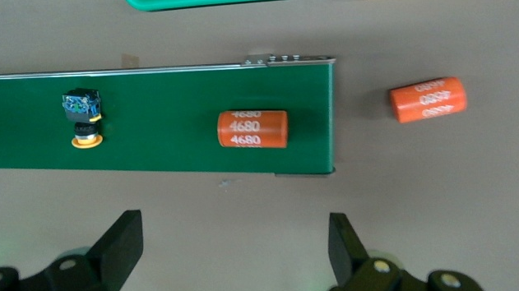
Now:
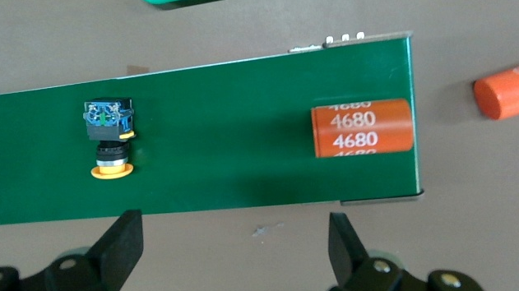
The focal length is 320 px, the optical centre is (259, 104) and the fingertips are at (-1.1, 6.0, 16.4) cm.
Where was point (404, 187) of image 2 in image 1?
[319, 167]
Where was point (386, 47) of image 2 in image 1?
[314, 69]
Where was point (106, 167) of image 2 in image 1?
[82, 139]
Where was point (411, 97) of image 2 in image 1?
[329, 106]
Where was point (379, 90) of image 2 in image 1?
[304, 100]
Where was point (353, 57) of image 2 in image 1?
[288, 74]
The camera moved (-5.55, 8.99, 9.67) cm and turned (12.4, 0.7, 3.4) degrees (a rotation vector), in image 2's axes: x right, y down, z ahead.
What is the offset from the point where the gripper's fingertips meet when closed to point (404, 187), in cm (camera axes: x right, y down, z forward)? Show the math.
In image 1: (319, 167)
Lens distortion: small
With the camera's turn undone = (319, 167) rotated by (-12.4, -0.7, -3.4) degrees = (325, 239)
Shift in x = 325 - 404 = -79 px
Pixels from centre = 325 - 259 = 66 px
Depth = (focal length * move right - pixels from centre * move ahead) / shift = (320 * (-5.55) - 66 * 9.67) / (-79) = (-1776 - 638.22) / (-79) = -2414.22 / (-79) = 30.6 cm
Right of the camera = (x - centre x) * depth / focal length = (404 - 259) * 30.6 / 320 = 13.9 cm
Down from the camera = (y - centre y) * depth / focal length = (187 - 104) * 30.6 / 320 = 7.9 cm
From the fingertips = (right, down, depth) - fingertips = (13.9, 7.9, 30.6) - (-1.1, 6.0, 16.4) = (15.0, 1.9, 14.2) cm
Between the fingers? no
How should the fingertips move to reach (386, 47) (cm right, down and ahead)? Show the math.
In image 1: (314, 69)
Lens distortion: small
With the camera's turn undone = (314, 69) rotated by (-12.4, -0.7, -3.4) degrees = (310, 135)
Shift in y = 135 - 47 = 88 px
Pixels from centre = 135 - 104 = 31 px
Depth = (focal length * move down - pixels from centre * move ahead) / shift = (320 * 8.99 - 31 * 9.67) / 88 = (2876.8 - 299.77) / 88 = 2577.03 / 88 = 29.3 cm
Right of the camera: about 11.8 cm
Down from the camera: about -5.3 cm
From the fingertips = (right, down, depth) - fingertips = (11.8, -5.3, 29.3) - (-1.1, 6.0, 16.4) = (12.9, -11.3, 12.9) cm
Between the fingers? no
